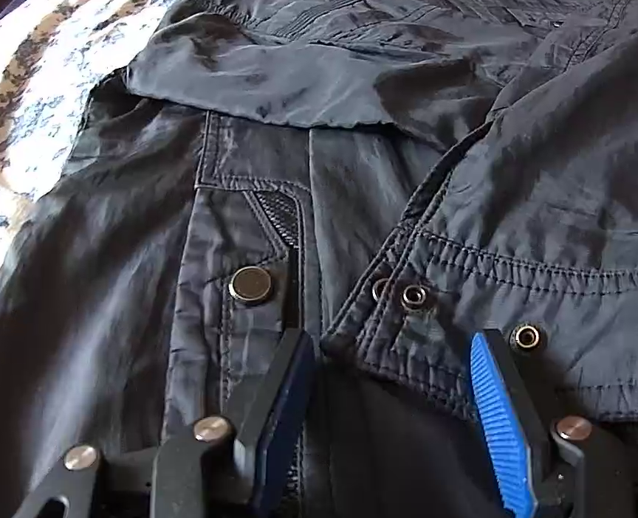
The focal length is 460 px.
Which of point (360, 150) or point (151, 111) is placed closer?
point (360, 150)

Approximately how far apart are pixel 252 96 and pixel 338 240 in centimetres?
12.0

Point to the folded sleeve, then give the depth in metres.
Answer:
[585,326], 0.111 metres

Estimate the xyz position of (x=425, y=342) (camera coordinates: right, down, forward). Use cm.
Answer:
(2.9, 2.3, 12.2)

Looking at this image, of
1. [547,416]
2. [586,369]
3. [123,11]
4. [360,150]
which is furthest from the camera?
[123,11]

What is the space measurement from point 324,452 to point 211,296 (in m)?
0.059

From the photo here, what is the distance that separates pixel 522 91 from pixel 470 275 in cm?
9.6

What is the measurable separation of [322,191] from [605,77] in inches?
4.99

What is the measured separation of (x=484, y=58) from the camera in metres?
0.241

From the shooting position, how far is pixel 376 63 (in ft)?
0.723

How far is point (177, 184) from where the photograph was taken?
0.188 meters

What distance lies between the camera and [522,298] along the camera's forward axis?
12.2cm

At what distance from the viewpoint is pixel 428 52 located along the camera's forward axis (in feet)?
0.767

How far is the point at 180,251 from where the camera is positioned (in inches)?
6.25

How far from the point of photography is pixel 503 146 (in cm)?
14.5

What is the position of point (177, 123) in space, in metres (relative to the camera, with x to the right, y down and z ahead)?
(-0.076, -0.069, 0.223)

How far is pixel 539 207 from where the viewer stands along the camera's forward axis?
0.136 metres

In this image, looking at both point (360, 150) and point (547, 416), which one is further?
point (360, 150)

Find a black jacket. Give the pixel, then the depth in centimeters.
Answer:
(385, 149), 19.1 centimeters
